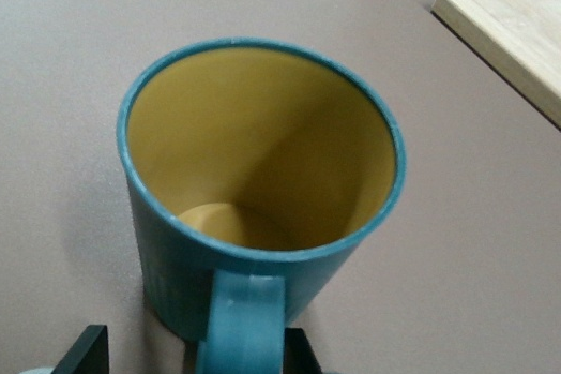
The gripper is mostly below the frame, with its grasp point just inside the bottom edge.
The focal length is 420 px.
Q: Is the teal cup positioned less than 7 cm from the arm's fingertips?
A: no
